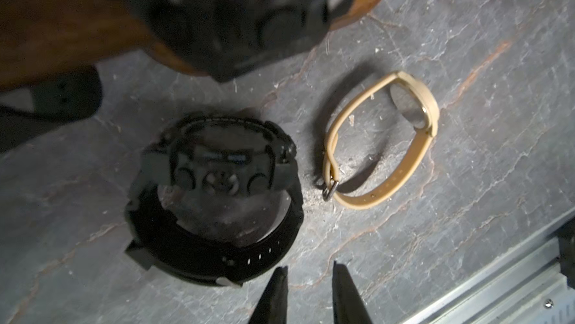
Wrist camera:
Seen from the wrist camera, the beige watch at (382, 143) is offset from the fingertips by five centimetres to the right.
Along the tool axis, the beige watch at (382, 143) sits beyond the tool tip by seven centimetres.
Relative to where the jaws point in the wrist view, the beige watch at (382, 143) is three centimetres up.
